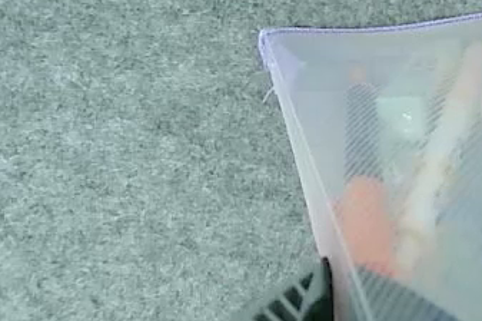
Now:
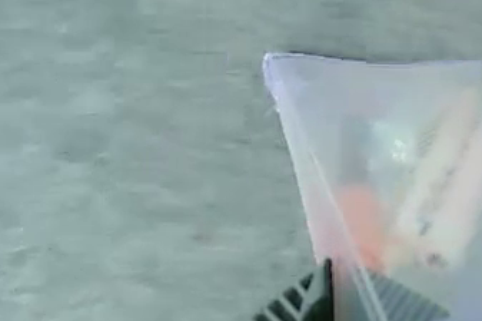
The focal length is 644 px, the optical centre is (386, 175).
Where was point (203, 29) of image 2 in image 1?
[297, 1]
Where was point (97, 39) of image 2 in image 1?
[191, 10]
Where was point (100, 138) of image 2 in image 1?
[193, 111]
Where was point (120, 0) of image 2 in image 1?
out of view
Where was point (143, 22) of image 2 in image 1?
out of view
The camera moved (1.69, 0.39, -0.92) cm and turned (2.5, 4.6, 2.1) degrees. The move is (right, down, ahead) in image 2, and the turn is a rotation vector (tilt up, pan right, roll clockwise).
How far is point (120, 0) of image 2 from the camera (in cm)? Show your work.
Same point in image 1: out of view, so can't triangulate
Depth by eye: about 27.6 cm
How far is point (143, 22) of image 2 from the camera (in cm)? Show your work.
Same point in image 1: out of view, so can't triangulate
Depth by eye: about 27.6 cm
